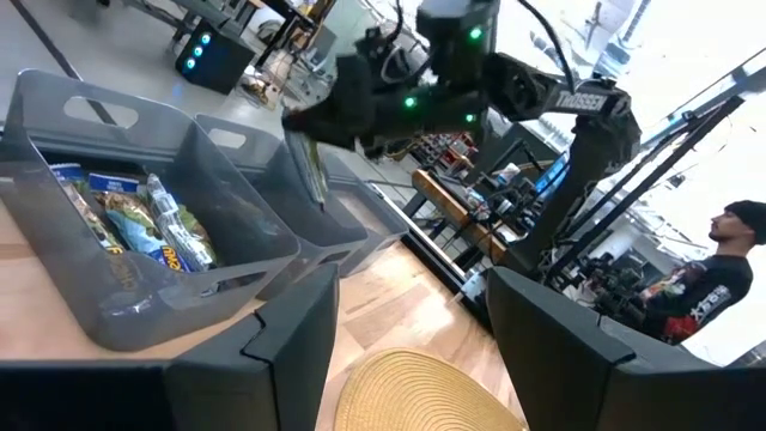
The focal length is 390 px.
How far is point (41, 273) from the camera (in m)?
0.242
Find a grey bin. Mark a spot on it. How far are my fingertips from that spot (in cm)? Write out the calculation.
Where the fingertips would meet: pixel (422, 286), depth: about 11.0 cm
Grey bin: pixel (139, 303), depth: about 22.7 cm
Ahead = object depth - fingertip depth = 22.7 - 11.0 = 11.7 cm
Right of the fingertips: about -15.6 cm
Down from the fingertips: about 3.1 cm
Total distance = sqrt(ahead^2 + right^2 + down^2) = sqrt(11.7^2 + (-15.6)^2 + 3.1^2) = 19.7 cm
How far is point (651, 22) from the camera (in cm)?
341.7
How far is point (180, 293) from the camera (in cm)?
23.2
